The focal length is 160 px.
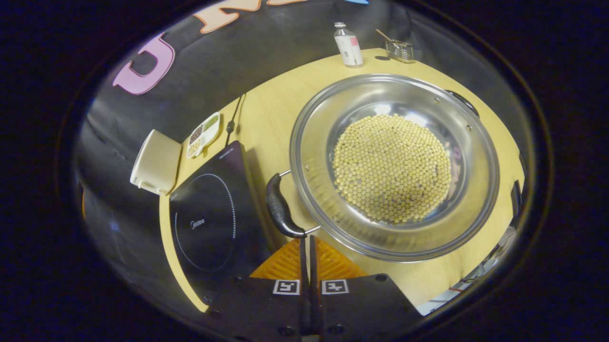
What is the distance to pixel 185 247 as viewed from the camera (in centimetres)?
19.5

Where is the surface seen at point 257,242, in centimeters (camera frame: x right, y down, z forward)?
(-5.8, 9.5, 16.6)

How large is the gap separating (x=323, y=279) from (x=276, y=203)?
10.1 cm

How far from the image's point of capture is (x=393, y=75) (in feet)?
0.536

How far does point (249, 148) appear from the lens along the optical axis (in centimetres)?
32.1

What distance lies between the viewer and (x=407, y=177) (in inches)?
7.36

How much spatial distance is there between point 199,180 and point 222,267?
0.191m

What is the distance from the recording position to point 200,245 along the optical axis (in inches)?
7.43

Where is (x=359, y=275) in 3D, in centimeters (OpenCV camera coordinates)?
(3.6, 7.5, 7.5)

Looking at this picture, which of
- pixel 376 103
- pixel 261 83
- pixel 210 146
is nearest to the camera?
pixel 376 103

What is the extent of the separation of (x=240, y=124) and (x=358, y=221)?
0.384 meters

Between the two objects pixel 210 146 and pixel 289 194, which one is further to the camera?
pixel 210 146

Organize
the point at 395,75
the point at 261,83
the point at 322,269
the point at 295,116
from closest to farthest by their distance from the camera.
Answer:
the point at 322,269 < the point at 395,75 < the point at 295,116 < the point at 261,83

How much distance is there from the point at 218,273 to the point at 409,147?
0.374 m

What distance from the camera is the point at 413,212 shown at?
16.4 cm

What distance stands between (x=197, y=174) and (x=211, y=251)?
0.178 meters

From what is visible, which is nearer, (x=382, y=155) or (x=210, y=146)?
(x=382, y=155)

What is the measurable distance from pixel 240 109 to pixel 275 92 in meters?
0.124

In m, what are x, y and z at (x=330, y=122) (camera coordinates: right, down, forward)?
(0.041, -0.093, 0.223)

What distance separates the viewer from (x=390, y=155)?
0.684 feet

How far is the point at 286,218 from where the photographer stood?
14.5 centimetres

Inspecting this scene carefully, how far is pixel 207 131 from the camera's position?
395 mm

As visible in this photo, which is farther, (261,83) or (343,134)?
(261,83)
